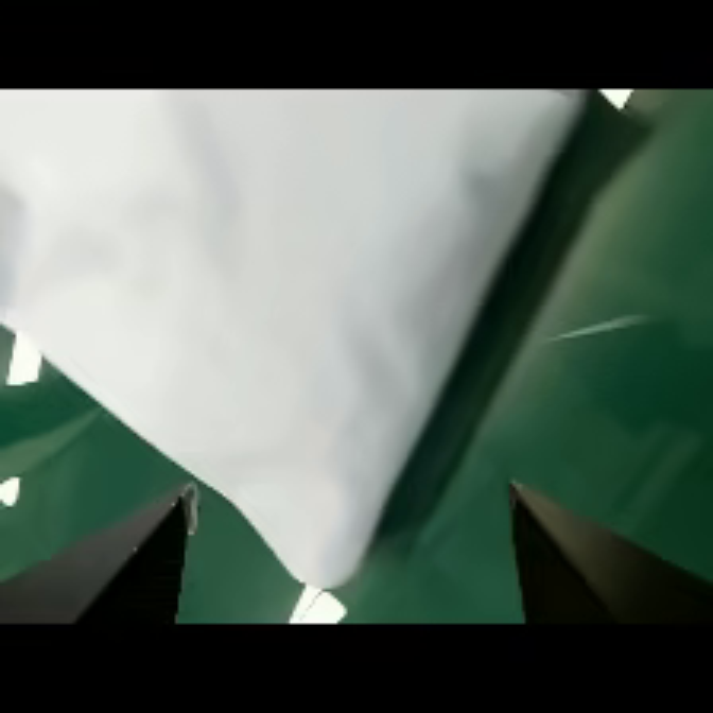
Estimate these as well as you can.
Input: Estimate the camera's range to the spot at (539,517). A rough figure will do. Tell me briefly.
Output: Close to 6 inches.
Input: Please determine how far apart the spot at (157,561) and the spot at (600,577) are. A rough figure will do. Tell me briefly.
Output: Close to 3 inches.
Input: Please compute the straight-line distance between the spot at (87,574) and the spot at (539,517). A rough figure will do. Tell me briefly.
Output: It comes to 3 inches.
